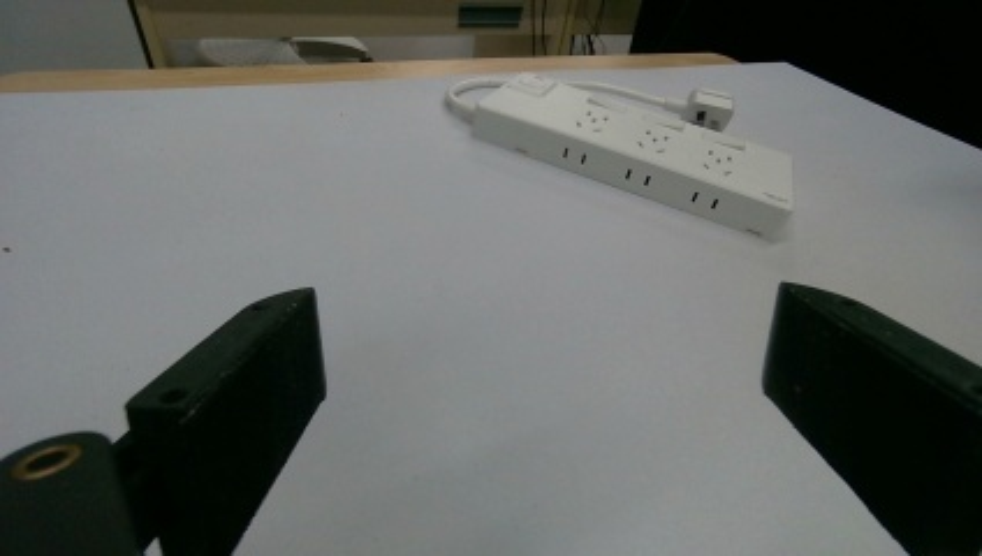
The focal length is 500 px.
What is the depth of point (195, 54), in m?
1.503
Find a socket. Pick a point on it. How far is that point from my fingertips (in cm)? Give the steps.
Where the fingertips would meet: at (534, 311), depth ≈ 11.4 cm
Socket: at (700, 170), depth ≈ 31.9 cm
Ahead = object depth - fingertip depth = 31.9 - 11.4 = 20.5 cm
Right of the fingertips ≈ 12.3 cm
Down from the fingertips ≈ -7.6 cm
Total distance = sqrt(ahead^2 + right^2 + down^2) = sqrt(20.5^2 + 12.3^2 + (-7.6)^2) = 25.1 cm
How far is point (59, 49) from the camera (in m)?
1.103
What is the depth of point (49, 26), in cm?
107.3
